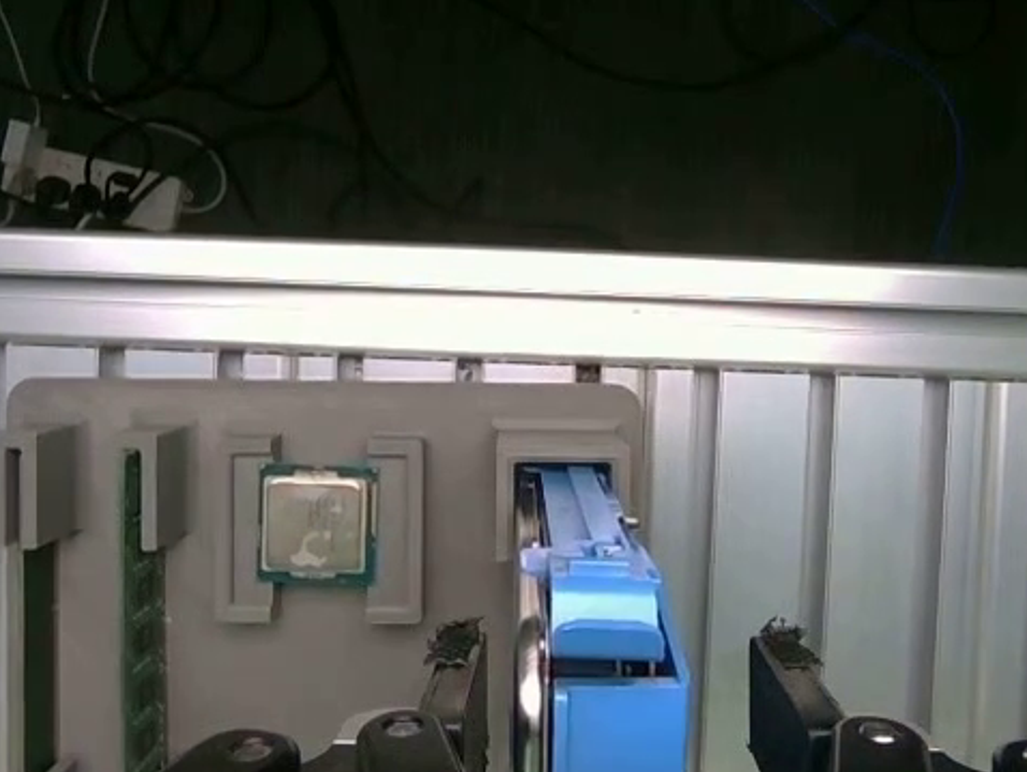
**From the camera's view, which side of the processor chip seen at <319, 523> should you push, left or right, to slide it toward the disk?**
left

**Suppose the disk gets carried past the processor chip seen at <319, 523> to its far side. Would it go left or right across the image?**
left

**In a depth map from this camera where larger values mean farther, would the disk have a larger value than the processor chip seen at <319, 523>?**
no

